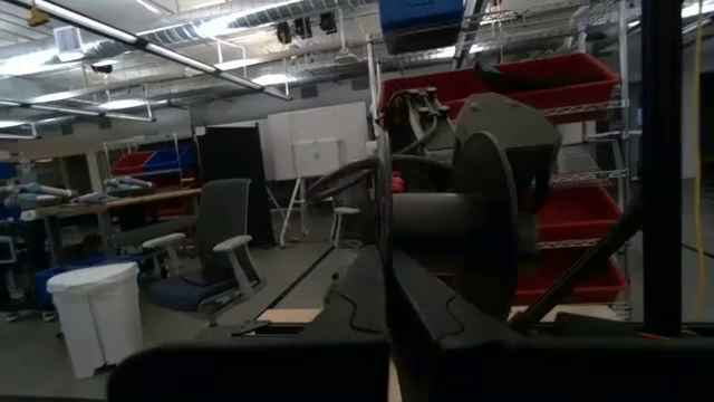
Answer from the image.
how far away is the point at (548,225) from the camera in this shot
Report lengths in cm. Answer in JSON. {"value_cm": 183.0}
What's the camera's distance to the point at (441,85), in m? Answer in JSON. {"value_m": 1.969}
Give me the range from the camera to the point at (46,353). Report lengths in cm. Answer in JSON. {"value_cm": 243.2}
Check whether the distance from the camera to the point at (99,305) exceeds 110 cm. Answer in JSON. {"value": true}
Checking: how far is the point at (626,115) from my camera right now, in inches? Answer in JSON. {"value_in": 67.8}
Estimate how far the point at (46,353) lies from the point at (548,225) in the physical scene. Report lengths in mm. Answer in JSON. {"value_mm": 3281}
